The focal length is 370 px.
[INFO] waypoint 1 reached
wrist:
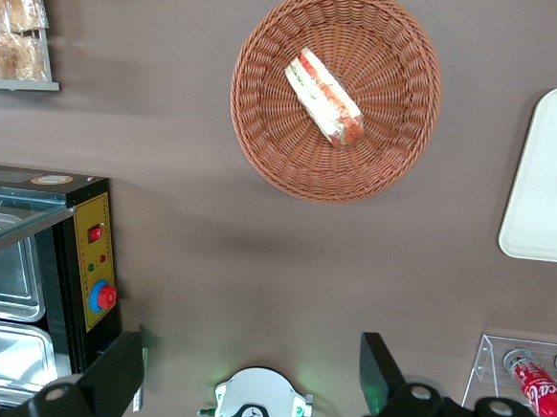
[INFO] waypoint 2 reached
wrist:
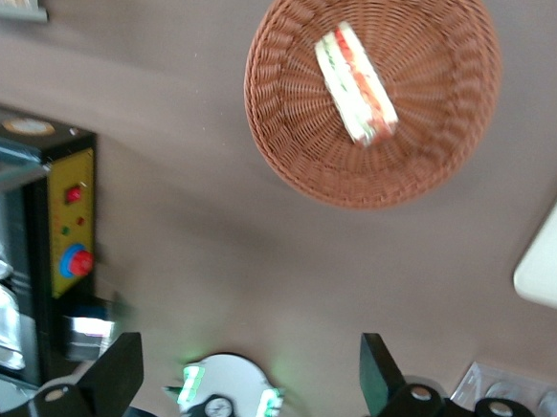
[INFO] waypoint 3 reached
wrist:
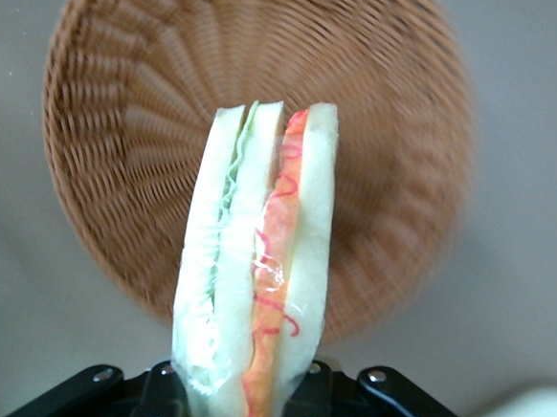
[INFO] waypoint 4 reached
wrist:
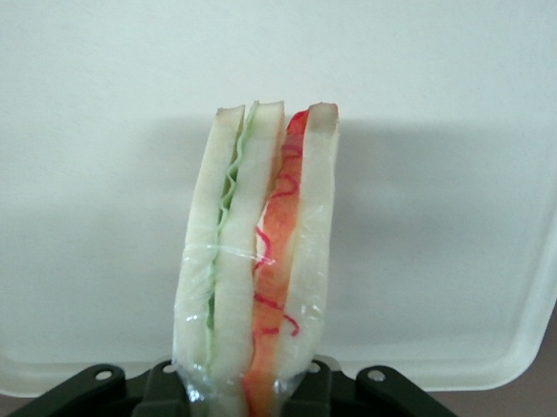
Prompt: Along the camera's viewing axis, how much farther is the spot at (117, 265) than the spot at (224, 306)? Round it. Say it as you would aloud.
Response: Twelve centimetres

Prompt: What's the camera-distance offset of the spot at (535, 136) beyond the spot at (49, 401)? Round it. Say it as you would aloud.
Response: Eleven centimetres

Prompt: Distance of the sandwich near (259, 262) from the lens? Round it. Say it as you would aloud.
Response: Eleven centimetres

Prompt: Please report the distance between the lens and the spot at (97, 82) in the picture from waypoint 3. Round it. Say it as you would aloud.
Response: Twenty-eight centimetres

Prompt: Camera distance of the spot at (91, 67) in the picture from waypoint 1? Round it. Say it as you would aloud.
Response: Sixty-one centimetres

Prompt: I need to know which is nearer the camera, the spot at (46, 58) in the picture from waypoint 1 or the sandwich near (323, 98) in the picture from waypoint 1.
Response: The sandwich near (323, 98) in the picture from waypoint 1

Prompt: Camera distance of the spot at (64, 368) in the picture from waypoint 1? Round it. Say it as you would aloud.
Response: Sixty-five centimetres

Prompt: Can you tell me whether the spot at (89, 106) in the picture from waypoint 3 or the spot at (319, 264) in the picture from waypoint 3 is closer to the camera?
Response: The spot at (319, 264) in the picture from waypoint 3

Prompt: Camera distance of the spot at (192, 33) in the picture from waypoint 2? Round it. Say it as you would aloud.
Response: Fifty-one centimetres

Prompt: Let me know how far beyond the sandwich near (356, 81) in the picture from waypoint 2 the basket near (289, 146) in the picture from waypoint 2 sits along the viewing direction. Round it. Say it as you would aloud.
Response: Eleven centimetres

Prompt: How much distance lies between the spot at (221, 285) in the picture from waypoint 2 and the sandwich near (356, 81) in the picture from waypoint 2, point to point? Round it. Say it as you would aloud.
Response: Forty-two centimetres

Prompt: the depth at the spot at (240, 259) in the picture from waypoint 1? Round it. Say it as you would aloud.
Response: Sixty-eight centimetres

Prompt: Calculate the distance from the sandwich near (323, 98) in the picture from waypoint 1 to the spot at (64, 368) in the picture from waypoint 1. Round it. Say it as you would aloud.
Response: Sixty-three centimetres

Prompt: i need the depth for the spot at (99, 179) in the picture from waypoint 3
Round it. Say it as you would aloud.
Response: Thirty centimetres

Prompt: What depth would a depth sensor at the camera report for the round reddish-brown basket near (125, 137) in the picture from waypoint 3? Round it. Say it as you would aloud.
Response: Thirty centimetres

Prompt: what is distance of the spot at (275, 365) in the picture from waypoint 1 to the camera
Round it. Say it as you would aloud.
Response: Seventy-four centimetres

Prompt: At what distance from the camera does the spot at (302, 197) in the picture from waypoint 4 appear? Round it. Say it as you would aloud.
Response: Eleven centimetres

